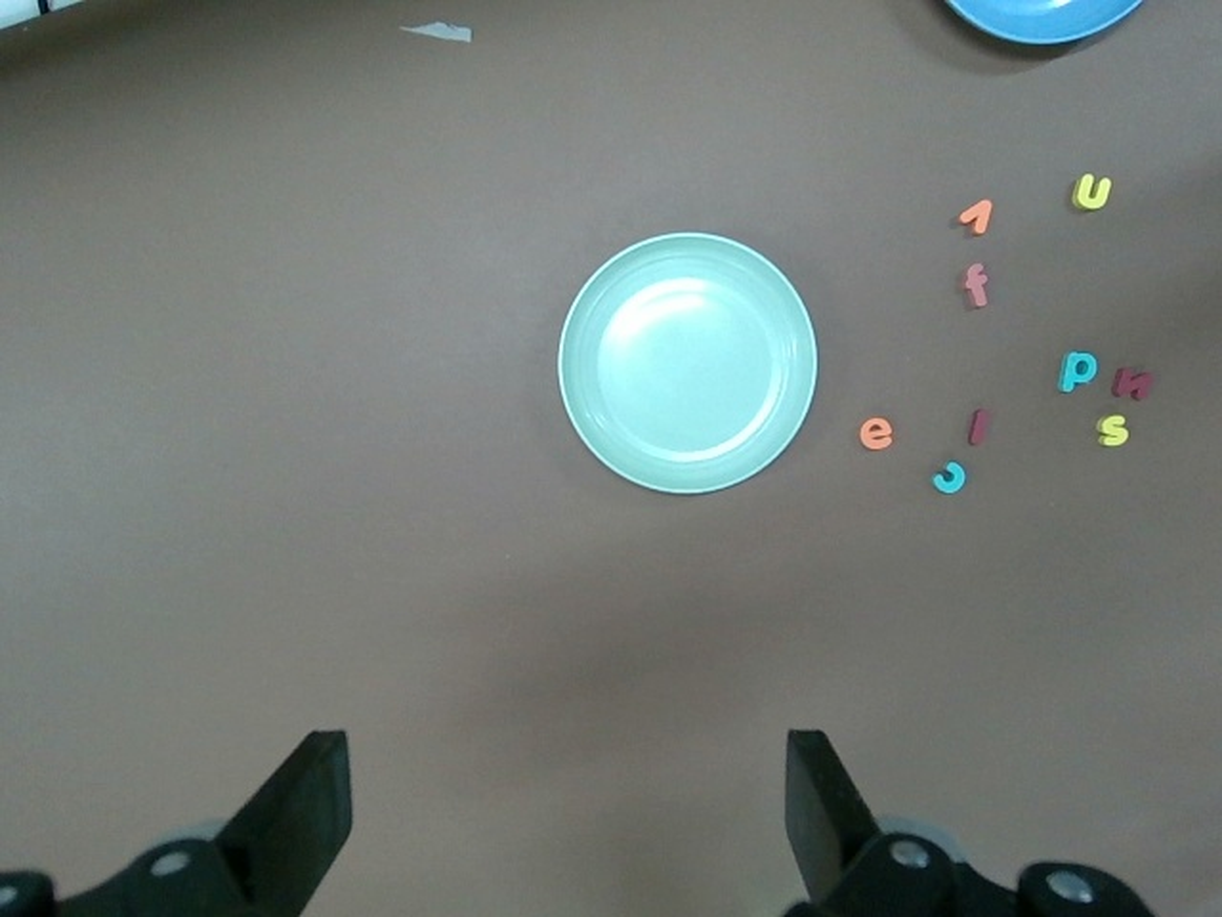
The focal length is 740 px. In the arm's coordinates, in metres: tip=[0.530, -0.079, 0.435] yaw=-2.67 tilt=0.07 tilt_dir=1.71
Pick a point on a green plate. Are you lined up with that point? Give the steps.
Green plate: pixel (688, 363)
Going straight down, the gripper lands at: (616, 465)
Error right in the picture: about 0.057 m
Error up in the picture: about 0.077 m
Picture right, in the arm's axes = (cos(yaw), sin(yaw)) = (cos(-2.67), sin(-2.67)) = (-0.891, -0.454)
Picture up, in the arm's axes = (-sin(yaw), cos(yaw)) = (0.454, -0.891)
Move = error right * picture right + error up * picture up = 0.057 * (-0.891, -0.454) + 0.077 * (0.454, -0.891) = (-0.016, -0.094) m
New position = tip + move = (0.530, -0.079) + (-0.016, -0.094) = (0.514, -0.173) m
Length of the move = sqrt((-0.016)^2 + (-0.094)^2) = 0.095 m
Lined up (within 0.02 m)? 0.095 >= 0.02, so no
